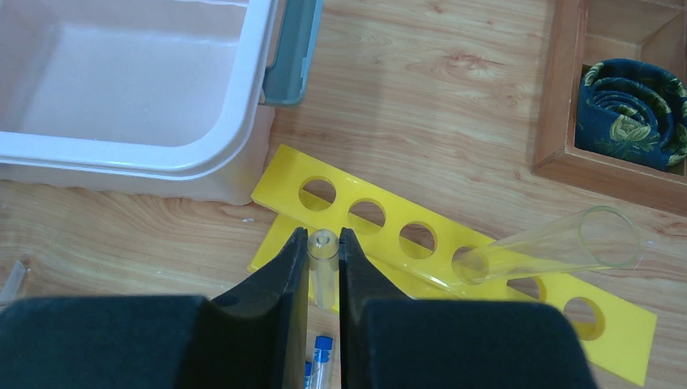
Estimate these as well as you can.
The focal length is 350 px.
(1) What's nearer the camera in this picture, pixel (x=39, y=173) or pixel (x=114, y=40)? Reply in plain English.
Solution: Of pixel (x=114, y=40) and pixel (x=39, y=173), the one nearer the lens is pixel (x=39, y=173).
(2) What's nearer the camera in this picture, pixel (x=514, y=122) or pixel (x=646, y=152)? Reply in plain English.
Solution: Of pixel (x=646, y=152) and pixel (x=514, y=122), the one nearer the lens is pixel (x=646, y=152).
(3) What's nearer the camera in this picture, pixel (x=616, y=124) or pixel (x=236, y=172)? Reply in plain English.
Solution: Of pixel (x=236, y=172) and pixel (x=616, y=124), the one nearer the lens is pixel (x=236, y=172).
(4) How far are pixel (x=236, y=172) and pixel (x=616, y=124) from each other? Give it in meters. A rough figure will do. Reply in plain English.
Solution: Measured point to point, pixel (x=236, y=172) and pixel (x=616, y=124) are 0.27 meters apart.
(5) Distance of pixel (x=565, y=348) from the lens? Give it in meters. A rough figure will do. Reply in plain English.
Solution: The range from the camera to pixel (x=565, y=348) is 0.03 meters.
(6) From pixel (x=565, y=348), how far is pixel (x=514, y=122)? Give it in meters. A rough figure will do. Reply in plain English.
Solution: The estimated distance from pixel (x=514, y=122) to pixel (x=565, y=348) is 0.33 meters.
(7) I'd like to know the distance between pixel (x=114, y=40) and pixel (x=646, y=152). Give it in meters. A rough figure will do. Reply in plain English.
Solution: Taking depth into account, pixel (x=114, y=40) and pixel (x=646, y=152) are 0.47 meters apart.
